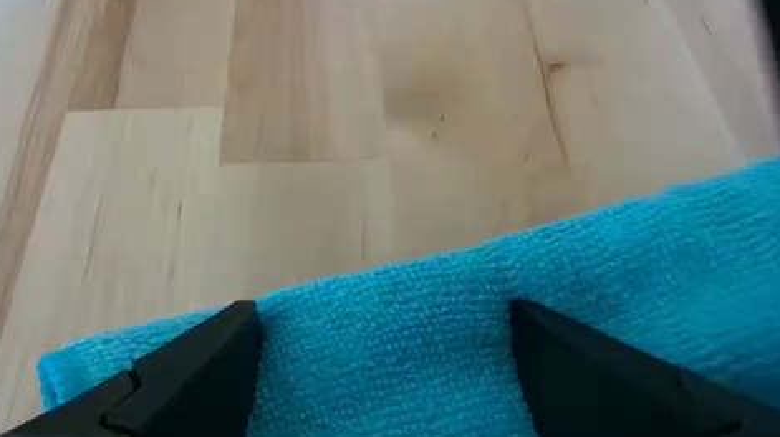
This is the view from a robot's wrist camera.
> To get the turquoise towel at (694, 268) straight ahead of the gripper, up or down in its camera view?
up
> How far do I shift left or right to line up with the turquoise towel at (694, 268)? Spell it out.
right sixty-one millimetres
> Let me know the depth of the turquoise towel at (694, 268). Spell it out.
one hundred six millimetres
